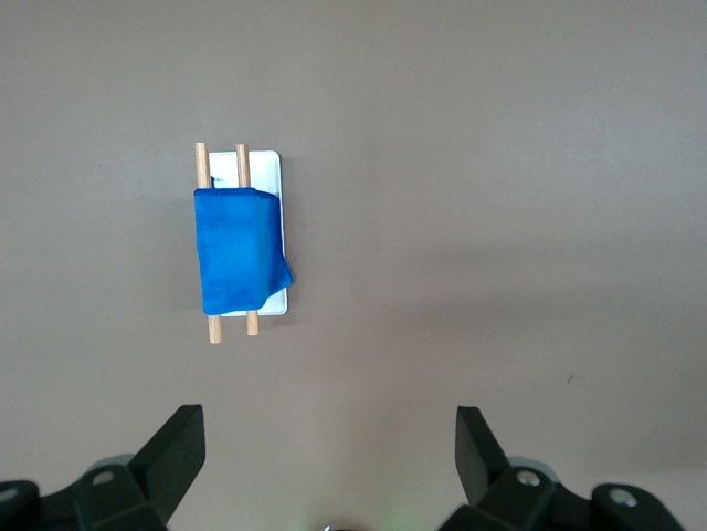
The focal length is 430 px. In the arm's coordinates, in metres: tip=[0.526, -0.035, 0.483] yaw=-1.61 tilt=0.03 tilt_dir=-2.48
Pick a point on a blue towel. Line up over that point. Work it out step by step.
Blue towel: pixel (244, 268)
Spot straight below the gripper: (344, 275)
Offset right in the image ~ -0.117 m
Offset up in the image ~ 0.027 m
Image right, in the arm's axes = (cos(yaw), sin(yaw)) = (cos(-1.61), sin(-1.61)) = (-0.039, -0.999)
Image up, in the arm's axes = (-sin(yaw), cos(yaw)) = (0.999, -0.039)
Move = offset right * image right + offset up * image up = -0.117 * (-0.039, -0.999) + 0.027 * (0.999, -0.039) = (0.032, 0.116) m
Goal = tip + move = (0.526, -0.035) + (0.032, 0.116) = (0.558, 0.081) m
Length of the move = sqrt(0.032**2 + 0.116**2) = 0.120 m
Lined up to begin with (within 0.02 m)? 0.120 >= 0.02, so no
